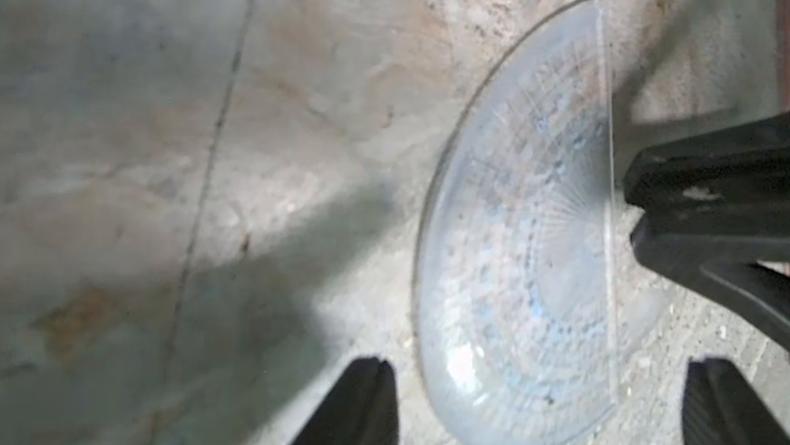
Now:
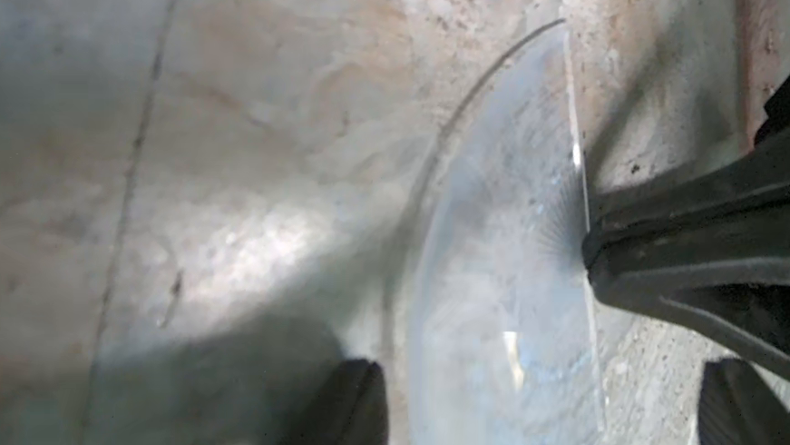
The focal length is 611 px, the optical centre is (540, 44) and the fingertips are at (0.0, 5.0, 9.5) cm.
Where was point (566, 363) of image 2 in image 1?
[582, 326]
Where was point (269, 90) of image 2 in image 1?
[327, 85]
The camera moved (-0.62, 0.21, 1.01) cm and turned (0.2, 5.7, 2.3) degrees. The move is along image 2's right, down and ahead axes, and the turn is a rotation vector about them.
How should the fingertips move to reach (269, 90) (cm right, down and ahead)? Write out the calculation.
Match in image 1: (327, 85)
Lens distortion: small
Corrected for the turn = (327, 85) rotated by (-0.2, -5.7, -2.3) degrees = (258, 99)
Parallax in x = 258 − 269 = -11 px
Pixels from centre = 258 − 540 = -282 px
Depth = (focal length × move right − pixels from centre × move ahead) ÷ parallax = (611 × (-0.62) − (-282) × 1.01) ÷ (-11) = (-378.82 − (-284.82)) ÷ (-11) = -94 ÷ (-11) = 8.5 cm
Right of the camera = (x − centre x) × depth ÷ focal length = (269 − 540) × 8.5 ÷ 611 = -3.8 cm
Down from the camera = (y − centre y) × depth ÷ focal length = (90 − 44) × 8.5 ÷ 611 = 0.6 cm
From the fingertips = (right, down, depth) − fingertips = (-3.8, 0.6, 8.5) − (0.0, 5.0, 9.5) = (-3.8, -4.4, -1.0) cm
If I closed now, would that point be between the fingertips? no
